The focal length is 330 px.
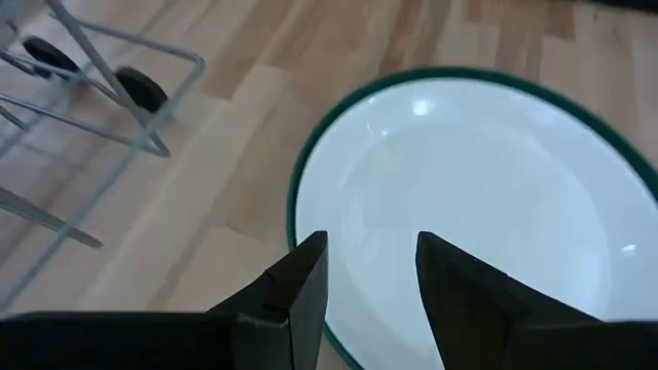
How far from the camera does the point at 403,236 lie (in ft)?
0.78

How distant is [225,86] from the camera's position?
0.30 meters

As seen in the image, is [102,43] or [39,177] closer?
[39,177]

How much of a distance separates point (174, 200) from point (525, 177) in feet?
0.88

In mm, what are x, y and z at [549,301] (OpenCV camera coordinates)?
(40, 21, 61)

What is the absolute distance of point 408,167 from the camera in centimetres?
26.5

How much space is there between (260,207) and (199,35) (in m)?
0.21

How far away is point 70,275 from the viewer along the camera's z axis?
0.721 feet

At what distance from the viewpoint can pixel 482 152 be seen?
27.2cm

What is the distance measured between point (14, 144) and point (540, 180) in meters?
0.42

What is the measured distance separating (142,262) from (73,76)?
18.6cm

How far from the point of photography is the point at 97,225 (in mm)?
237

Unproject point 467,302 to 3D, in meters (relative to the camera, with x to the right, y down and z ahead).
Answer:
(0.028, 0.023, 0.068)

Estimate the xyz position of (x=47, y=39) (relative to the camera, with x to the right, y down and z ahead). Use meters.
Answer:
(-0.285, -0.150, 0.331)

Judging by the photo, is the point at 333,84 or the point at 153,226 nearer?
the point at 153,226

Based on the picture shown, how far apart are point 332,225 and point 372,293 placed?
54 millimetres

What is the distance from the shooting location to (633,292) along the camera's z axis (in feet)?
0.67

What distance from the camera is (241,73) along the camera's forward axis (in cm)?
31.4

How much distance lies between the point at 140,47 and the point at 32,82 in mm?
97

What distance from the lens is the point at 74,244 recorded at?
230 millimetres
